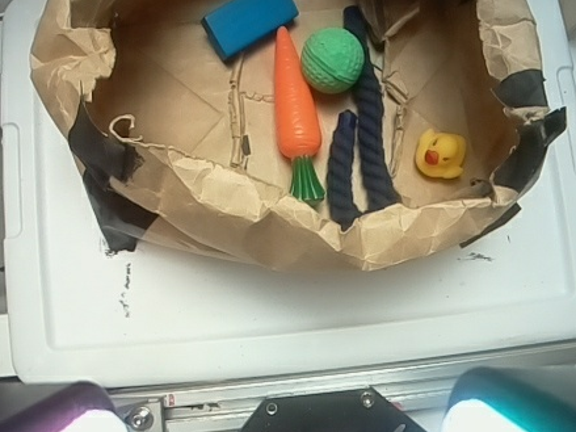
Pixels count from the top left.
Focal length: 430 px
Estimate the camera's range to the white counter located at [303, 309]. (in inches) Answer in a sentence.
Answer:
The range from the camera to the white counter located at [303, 309] is 11.1 in.
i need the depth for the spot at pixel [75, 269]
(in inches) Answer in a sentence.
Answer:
The camera sees the spot at pixel [75, 269] at a depth of 11.2 in.
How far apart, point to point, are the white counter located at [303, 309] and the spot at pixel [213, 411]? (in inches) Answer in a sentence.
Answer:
The spot at pixel [213, 411] lies at a distance from the white counter located at [303, 309] of about 3.5 in.
